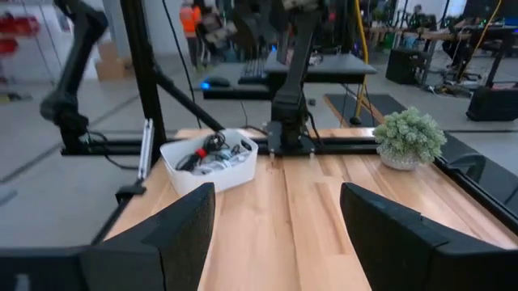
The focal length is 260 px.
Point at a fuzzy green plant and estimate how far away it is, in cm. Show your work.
Pixel: (409, 136)
Edge pixels: (406, 156), (414, 107)
Apparent span = √((414 − 406)² + (156 − 107)²) = 50 px
Actual span ≈ 11.6 cm
Distance = focal length × actual span / apparent span = 260 × 11.6 / 50 = 60.3 cm
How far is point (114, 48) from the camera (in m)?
4.716
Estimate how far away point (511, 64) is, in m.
4.107
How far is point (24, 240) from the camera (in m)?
1.555
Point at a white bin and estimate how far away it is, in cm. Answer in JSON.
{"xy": [235, 176], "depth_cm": 58.1}
